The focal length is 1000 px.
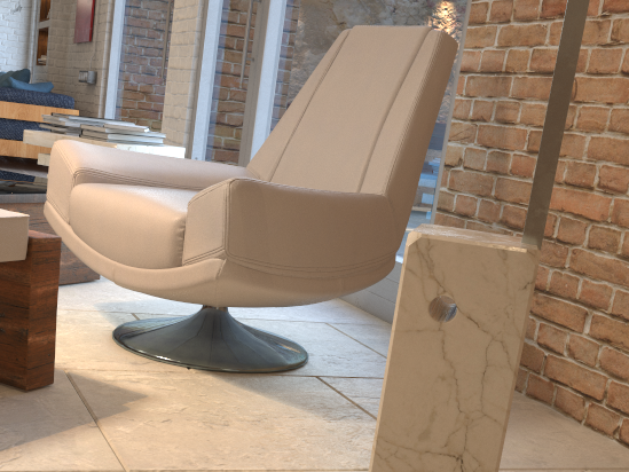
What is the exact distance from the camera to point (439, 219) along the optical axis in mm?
3368

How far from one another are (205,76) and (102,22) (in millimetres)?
2835

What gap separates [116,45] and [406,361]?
22.9ft

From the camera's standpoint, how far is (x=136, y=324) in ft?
9.59

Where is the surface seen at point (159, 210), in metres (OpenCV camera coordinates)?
(-0.39, -0.06, 2.51)

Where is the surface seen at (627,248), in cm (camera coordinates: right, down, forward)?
(77, 4, 256)

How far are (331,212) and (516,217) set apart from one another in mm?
728

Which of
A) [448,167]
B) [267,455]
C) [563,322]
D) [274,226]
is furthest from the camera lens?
[448,167]

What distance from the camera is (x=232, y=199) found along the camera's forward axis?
230 cm

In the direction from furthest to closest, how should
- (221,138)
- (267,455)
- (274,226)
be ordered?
(221,138) > (274,226) > (267,455)

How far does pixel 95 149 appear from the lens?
10.0 ft

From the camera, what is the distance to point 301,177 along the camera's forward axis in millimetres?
3138

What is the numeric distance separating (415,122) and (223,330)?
0.80 meters

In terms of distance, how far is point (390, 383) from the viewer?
1788 mm

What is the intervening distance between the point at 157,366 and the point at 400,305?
1.04m

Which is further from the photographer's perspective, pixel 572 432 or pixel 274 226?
pixel 572 432

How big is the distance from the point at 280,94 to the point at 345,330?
188 centimetres

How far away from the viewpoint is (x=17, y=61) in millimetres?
12391

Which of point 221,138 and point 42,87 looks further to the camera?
point 42,87

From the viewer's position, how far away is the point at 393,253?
2.84m

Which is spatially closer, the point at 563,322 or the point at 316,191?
the point at 316,191

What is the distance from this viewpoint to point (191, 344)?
274cm

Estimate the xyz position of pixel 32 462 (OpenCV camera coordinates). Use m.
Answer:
(-0.53, 0.42, 1.80)
